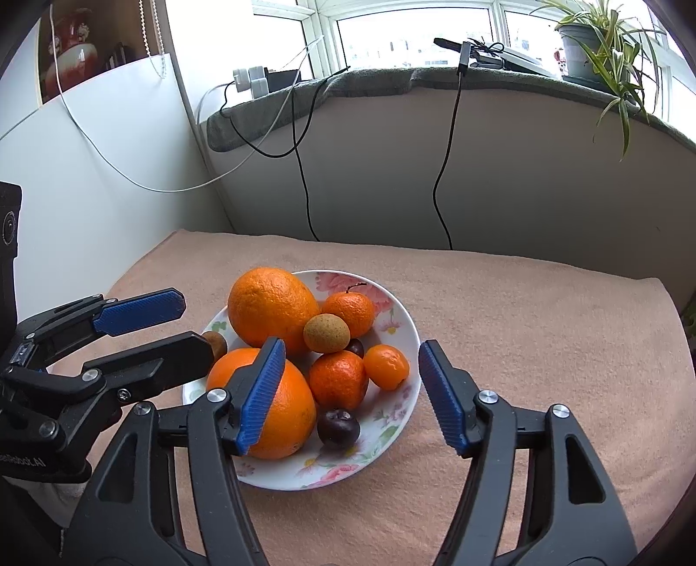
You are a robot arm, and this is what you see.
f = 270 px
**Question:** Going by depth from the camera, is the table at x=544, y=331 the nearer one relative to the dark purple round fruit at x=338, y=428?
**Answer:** no

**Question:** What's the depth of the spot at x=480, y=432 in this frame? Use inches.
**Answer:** Its depth is about 2.4 inches.

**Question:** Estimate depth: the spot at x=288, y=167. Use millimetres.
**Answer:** That's 433 millimetres.

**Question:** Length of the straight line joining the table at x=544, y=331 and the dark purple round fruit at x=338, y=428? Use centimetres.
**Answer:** I get 17.8 centimetres.

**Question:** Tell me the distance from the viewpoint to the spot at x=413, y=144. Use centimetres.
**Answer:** The depth is 33.2 centimetres.

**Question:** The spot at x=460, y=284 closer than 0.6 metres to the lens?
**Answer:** yes

